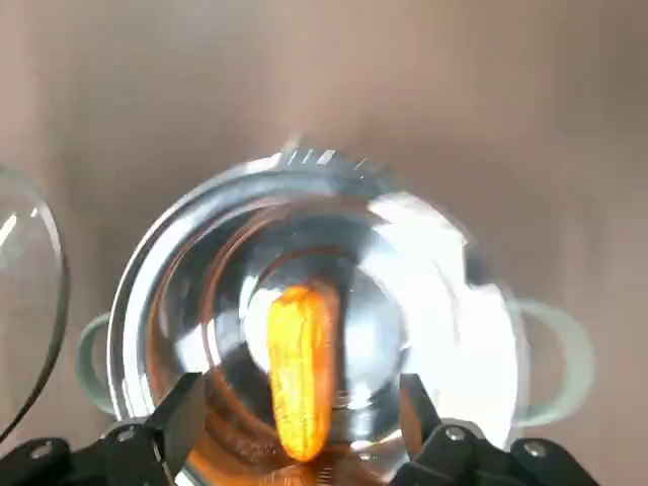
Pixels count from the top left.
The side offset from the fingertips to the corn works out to 0.4 in to the left.
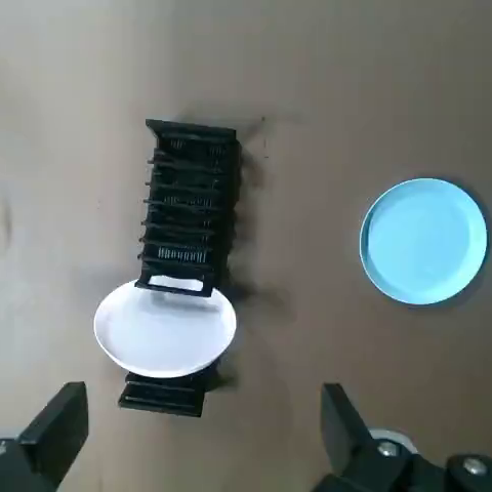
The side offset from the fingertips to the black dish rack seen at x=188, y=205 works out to 2.0 in to the left.
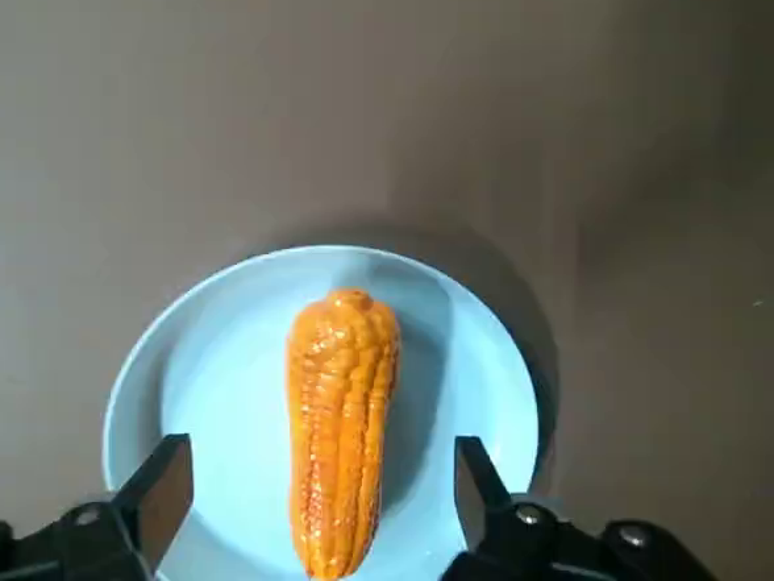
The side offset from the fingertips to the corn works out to 0.2 in to the right.
